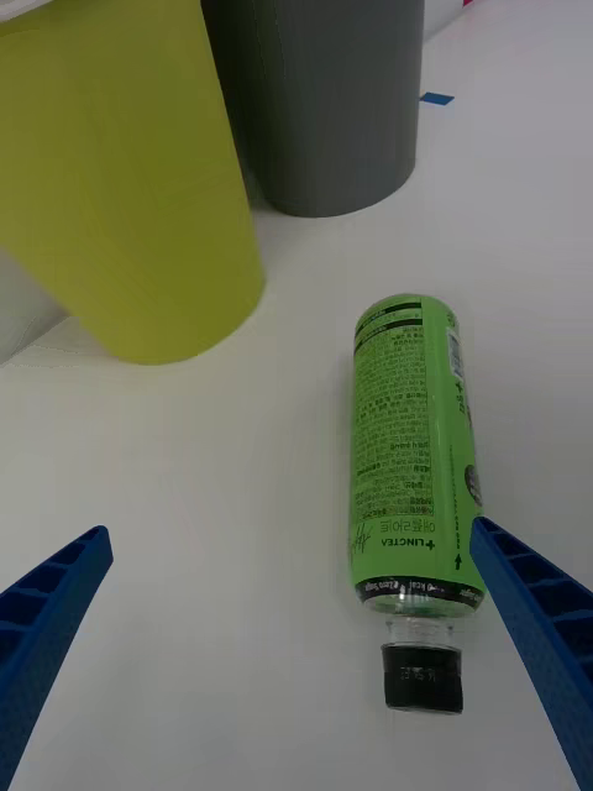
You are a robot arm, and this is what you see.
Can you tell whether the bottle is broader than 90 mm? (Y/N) N
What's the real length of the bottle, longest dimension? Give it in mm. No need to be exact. 202 mm
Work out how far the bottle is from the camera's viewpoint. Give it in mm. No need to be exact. 220 mm
